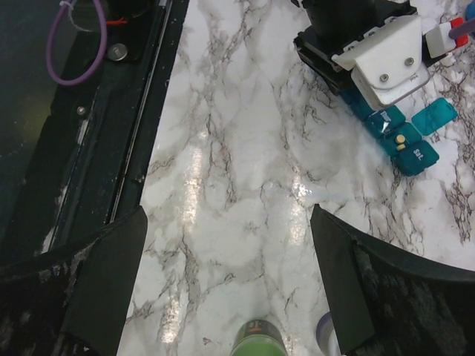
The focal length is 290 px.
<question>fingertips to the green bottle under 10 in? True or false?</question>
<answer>True</answer>
